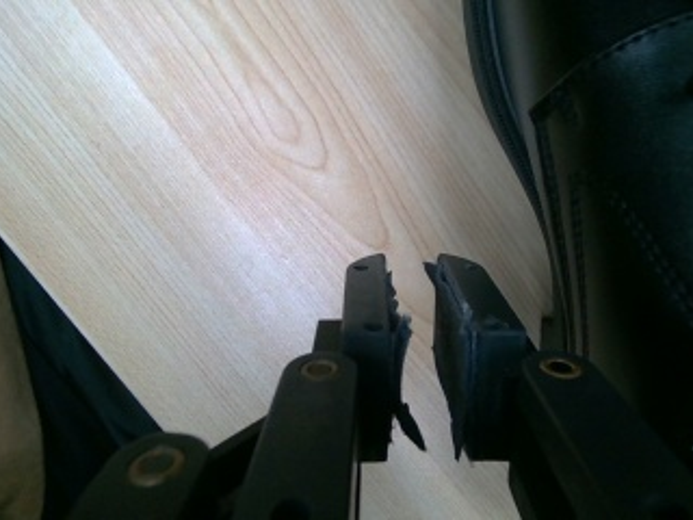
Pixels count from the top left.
Q: What's the range from the camera to the spot at pixel (551,356)? Answer in a sentence.
A: The photo places the spot at pixel (551,356) at a depth of 72 millimeters.
Q: Which is closer to the camera if you compare the spot at pixel (390,308) and the spot at pixel (172,76)? Answer in a sentence.
A: In the comparison between the spot at pixel (390,308) and the spot at pixel (172,76), the closer to the camera is the spot at pixel (390,308).
Q: Please tell me the depth of the spot at pixel (689,217) as seen from the camera. Answer in a sentence.
A: The estimated depth of the spot at pixel (689,217) from the camera is 83 millimeters.
